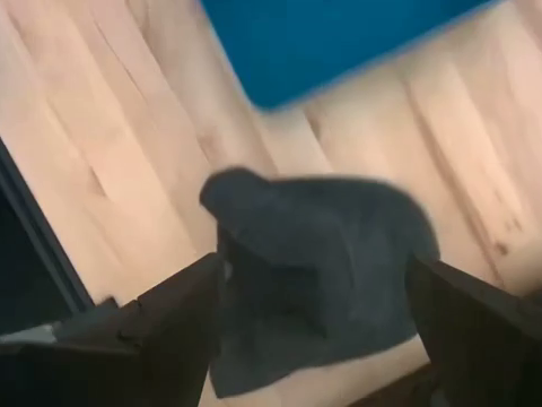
quick check: the spot at pixel (265, 348) or the spot at pixel (464, 372) closer to cam?
spot at pixel (464, 372)
How far into the scene is the spot at pixel (411, 41), counting from the camera? (Unit: centimetres) Leave out the unit.
31.7
How far apart, point to point, are the spot at pixel (338, 158) and the spot at pixel (265, 348)? (Unit: centimetres) Leave out the unit.
18.3
I want to know how far the spot at pixel (338, 158) is from the camera. (Unit: centimetres) Leave out the unit.
33.3
